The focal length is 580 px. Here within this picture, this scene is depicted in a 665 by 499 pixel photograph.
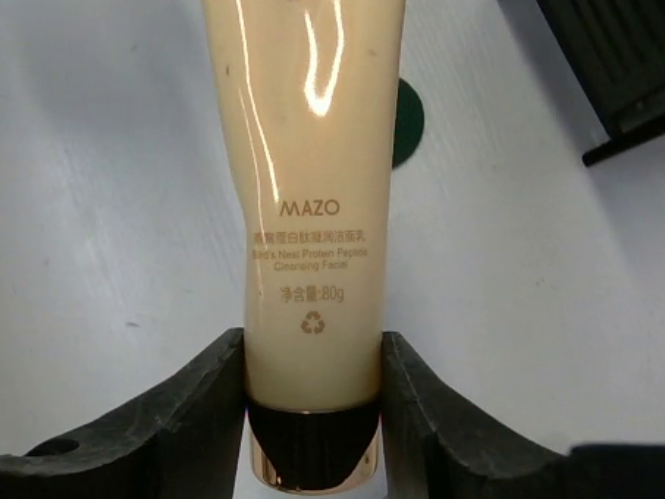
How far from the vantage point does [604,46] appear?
24.9 centimetres

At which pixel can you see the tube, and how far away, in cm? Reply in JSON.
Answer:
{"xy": [309, 188], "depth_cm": 12.4}

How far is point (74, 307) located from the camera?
311 mm

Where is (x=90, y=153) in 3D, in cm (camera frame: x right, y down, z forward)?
(-13.1, -5.2, 31.3)

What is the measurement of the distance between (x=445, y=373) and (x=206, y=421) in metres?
0.220

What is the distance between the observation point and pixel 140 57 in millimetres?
314

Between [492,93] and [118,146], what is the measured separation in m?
0.201

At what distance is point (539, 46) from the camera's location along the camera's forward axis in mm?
302

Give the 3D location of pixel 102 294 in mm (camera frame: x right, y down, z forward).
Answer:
(-124, 24, 310)

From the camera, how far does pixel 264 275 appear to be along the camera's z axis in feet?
0.410

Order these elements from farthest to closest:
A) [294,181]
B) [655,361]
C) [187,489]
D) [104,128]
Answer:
[104,128], [655,361], [294,181], [187,489]

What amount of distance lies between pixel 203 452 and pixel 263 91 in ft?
0.245

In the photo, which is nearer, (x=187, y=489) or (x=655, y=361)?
(x=187, y=489)

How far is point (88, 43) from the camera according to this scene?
12.42 inches

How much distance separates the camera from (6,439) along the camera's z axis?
1.019ft

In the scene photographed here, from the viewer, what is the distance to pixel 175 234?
0.309 m

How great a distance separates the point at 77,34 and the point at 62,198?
0.294 feet

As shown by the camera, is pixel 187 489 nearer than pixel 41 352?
Yes
